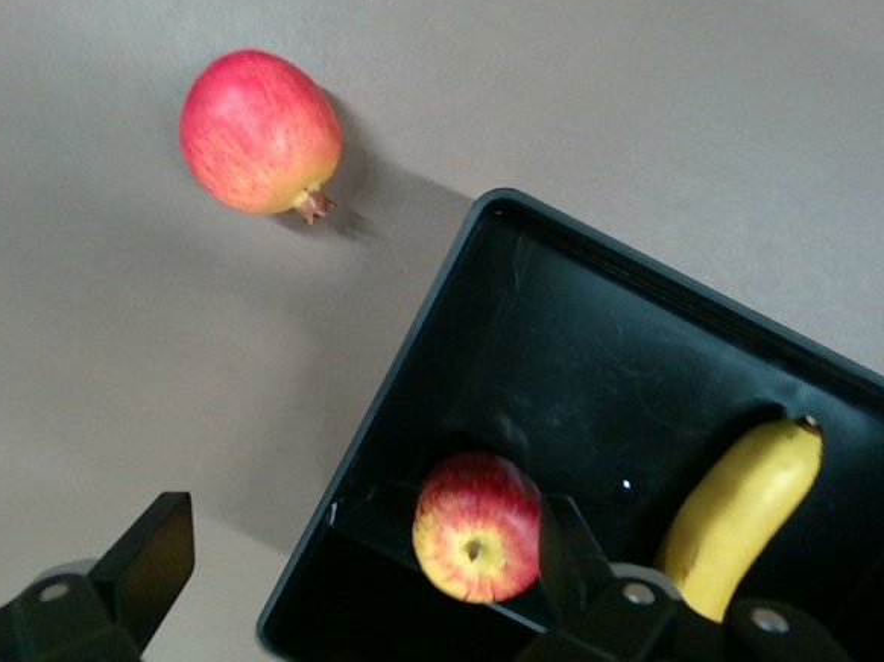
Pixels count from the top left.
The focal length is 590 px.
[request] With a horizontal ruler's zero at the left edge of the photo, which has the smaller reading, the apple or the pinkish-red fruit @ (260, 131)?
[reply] The pinkish-red fruit.
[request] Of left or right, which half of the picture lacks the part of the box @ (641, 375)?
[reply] Left.
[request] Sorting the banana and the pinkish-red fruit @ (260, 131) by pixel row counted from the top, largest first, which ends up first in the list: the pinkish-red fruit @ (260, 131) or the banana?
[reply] The banana.
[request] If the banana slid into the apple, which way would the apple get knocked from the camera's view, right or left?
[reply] Left.
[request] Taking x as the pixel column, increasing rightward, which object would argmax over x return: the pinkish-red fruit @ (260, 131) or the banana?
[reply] The banana.
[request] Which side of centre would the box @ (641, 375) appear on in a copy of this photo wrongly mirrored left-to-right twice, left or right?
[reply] Right.
